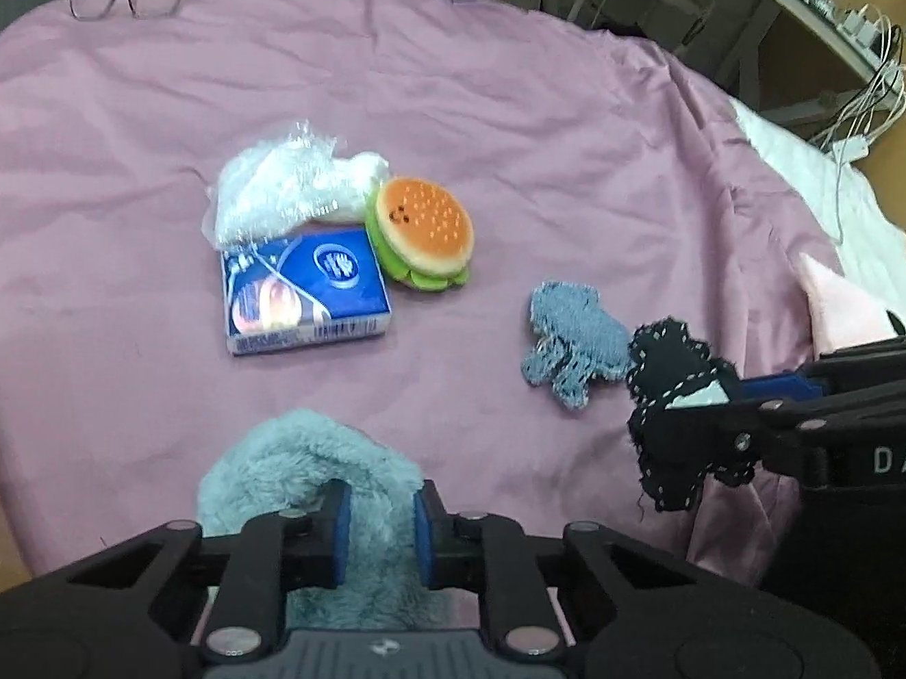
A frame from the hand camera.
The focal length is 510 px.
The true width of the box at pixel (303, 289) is 2.8 in.
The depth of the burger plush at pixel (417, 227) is 9.2 in.
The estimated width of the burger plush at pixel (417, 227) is 2.1 in.
